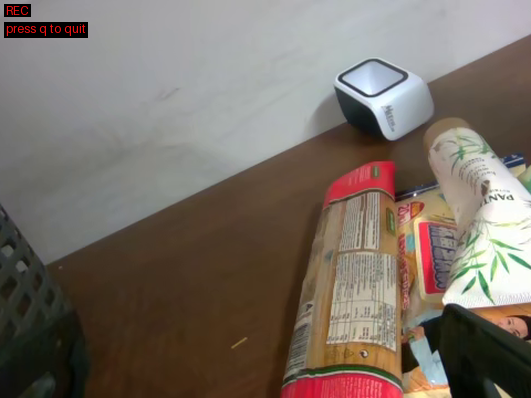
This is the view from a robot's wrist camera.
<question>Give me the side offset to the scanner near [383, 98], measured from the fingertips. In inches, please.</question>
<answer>6.2 inches to the right</answer>
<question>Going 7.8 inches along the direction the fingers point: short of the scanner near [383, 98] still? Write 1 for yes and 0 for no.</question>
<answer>1</answer>
